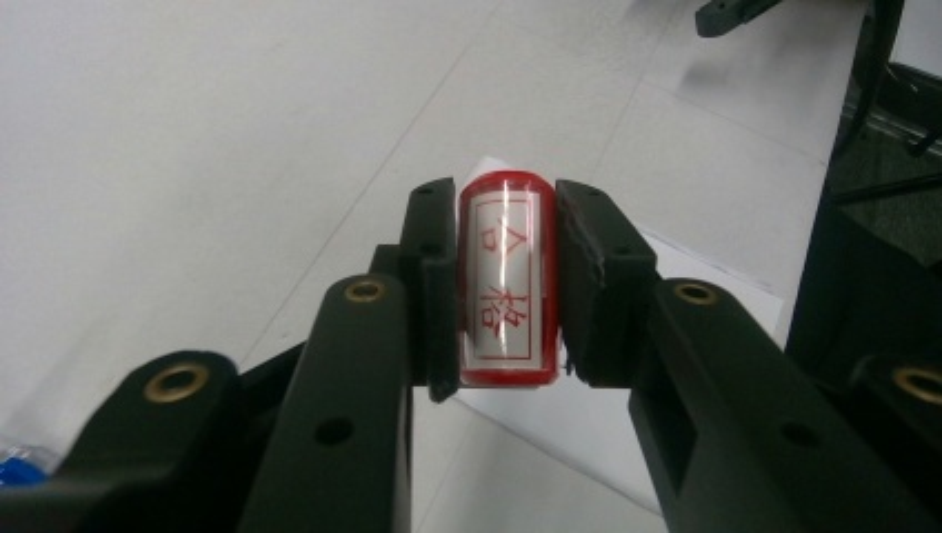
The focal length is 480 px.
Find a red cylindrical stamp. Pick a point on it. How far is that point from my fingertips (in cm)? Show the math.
Where the fingertips would meet: at (492, 245), depth ≈ 10.8 cm
Red cylindrical stamp: at (507, 276), depth ≈ 10.3 cm
Ahead = object depth - fingertip depth = 10.3 - 10.8 = -0.5 cm
Right of the fingertips ≈ 0.3 cm
Down from the fingertips ≈ 0.7 cm
Straight-line distance = √(ahead² + right² + down²) = √((-0.5)² + 0.3² + 0.7²) = 0.9 cm
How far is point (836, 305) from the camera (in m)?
0.332
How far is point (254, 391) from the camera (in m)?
0.072
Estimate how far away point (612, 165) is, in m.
0.241
